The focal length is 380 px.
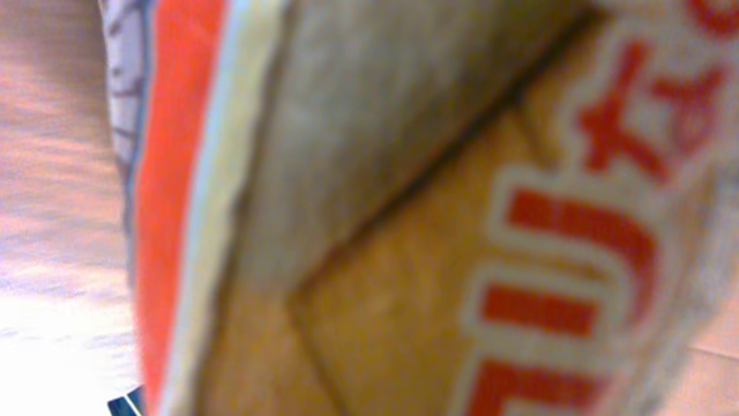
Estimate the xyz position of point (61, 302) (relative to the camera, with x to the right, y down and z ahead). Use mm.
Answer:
(-139, 44, 169)

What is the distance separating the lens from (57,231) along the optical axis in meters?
0.168

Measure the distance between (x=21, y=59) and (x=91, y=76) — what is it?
0.95 inches

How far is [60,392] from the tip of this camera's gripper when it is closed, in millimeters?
165

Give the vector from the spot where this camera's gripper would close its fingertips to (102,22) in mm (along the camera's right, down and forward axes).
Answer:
(-126, -123, 82)

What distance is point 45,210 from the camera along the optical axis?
0.543 feet

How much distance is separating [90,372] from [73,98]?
5.06 inches

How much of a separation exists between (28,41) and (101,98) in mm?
33

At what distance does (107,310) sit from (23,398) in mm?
44

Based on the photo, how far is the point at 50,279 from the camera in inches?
6.55

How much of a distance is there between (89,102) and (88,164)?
0.029 m

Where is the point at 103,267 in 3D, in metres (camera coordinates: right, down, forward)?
(-0.126, 0.029, 0.179)

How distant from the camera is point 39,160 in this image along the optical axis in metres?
0.164

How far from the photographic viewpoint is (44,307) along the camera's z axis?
16.5 cm

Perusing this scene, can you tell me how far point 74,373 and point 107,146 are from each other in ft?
0.352

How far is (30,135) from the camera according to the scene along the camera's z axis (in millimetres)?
162

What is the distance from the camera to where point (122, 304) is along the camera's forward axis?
183 millimetres

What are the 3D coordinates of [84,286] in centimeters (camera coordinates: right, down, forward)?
(-13.2, 3.7, 17.4)

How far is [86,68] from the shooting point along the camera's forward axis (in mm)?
174

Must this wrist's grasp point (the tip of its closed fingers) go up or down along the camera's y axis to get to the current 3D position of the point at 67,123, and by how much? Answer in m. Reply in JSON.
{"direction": "up", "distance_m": 0.073}

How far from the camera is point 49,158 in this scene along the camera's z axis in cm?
16.6
